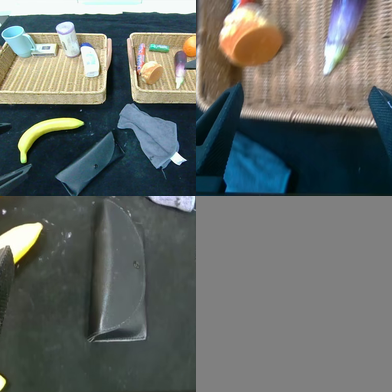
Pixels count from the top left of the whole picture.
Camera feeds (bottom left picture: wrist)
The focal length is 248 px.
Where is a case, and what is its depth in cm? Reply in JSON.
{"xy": [117, 287], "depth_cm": 27.5}
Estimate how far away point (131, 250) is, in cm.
30.4
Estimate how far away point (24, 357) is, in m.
0.26
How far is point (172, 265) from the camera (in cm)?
34.5
